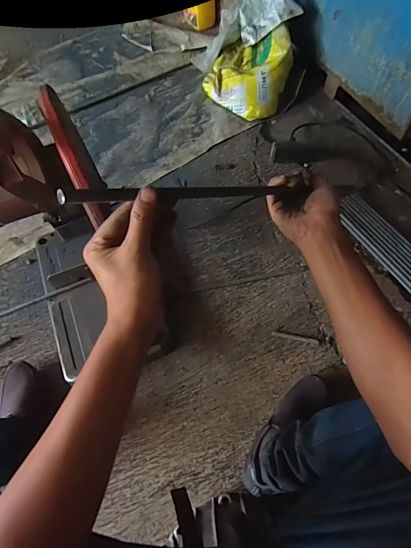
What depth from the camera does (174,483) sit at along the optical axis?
70.7cm

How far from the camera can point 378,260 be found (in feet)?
3.181

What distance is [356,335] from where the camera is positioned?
0.389 meters

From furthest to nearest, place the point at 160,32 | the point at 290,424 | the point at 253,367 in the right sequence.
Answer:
the point at 160,32 → the point at 253,367 → the point at 290,424

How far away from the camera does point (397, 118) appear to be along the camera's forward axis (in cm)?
111.4

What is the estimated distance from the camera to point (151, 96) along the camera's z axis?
1.402 m

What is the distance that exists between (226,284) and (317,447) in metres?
0.482

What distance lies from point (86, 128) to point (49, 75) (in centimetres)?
40.3

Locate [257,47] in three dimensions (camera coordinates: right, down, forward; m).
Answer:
(0.202, -0.873, 1.308)

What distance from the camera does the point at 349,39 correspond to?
3.883 feet

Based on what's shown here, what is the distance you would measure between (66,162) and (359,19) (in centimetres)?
115.1

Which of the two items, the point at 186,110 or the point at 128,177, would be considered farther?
the point at 186,110

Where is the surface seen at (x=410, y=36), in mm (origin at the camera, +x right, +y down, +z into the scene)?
(598, -692, 989)

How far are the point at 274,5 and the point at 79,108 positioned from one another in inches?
33.04

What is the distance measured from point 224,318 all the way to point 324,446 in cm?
41.0

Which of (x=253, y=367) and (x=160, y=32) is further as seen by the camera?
(x=160, y=32)

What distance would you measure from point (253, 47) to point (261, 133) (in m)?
0.352

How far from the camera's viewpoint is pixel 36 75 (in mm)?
1471

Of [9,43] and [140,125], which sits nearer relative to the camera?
[140,125]

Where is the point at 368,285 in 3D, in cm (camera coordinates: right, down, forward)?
(18.9, 1.3, 39.3)

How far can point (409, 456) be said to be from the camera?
13.64 inches

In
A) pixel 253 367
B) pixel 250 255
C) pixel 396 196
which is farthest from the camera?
pixel 396 196

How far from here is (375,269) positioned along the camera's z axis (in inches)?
37.13
